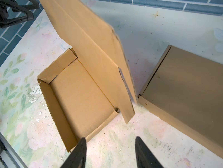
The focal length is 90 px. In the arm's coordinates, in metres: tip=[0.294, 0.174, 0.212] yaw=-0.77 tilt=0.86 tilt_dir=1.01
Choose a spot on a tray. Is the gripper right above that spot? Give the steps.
Tray: pixel (81, 100)
Where the gripper would land: (124, 131)
Gap right in the image ≈ -0.146 m
Gap up in the image ≈ 0.096 m
Image right, in the arm's axes = (cos(yaw), sin(yaw)) = (cos(-0.77), sin(-0.77)) = (0.718, -0.696)
Image up, in the arm's axes = (-sin(yaw), cos(yaw)) = (0.696, 0.718)
Move = gap right * image right + gap up * image up = -0.146 * (0.718, -0.696) + 0.096 * (0.696, 0.718) = (-0.038, 0.171) m
Goal = tip + move = (0.294, 0.174) + (-0.038, 0.171) = (0.256, 0.345) m
Distance to move = sqrt((-0.038)^2 + 0.171^2) = 0.175 m
Lined up (within 0.02 m)? 0.175 >= 0.02, so no
